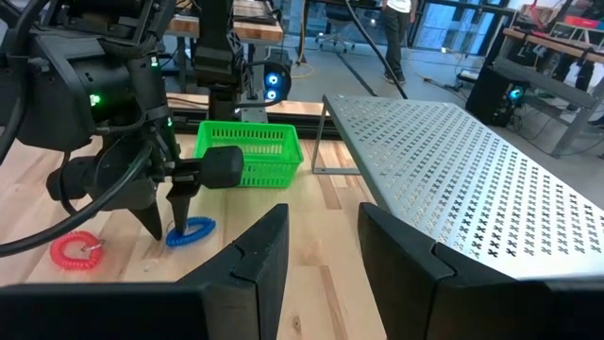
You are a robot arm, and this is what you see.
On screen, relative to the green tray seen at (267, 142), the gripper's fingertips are lower.
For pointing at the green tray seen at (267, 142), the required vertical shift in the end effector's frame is down.
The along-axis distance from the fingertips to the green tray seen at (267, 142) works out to 41.2 centimeters.
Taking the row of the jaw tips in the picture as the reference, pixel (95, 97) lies above it.
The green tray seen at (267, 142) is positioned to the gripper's left.
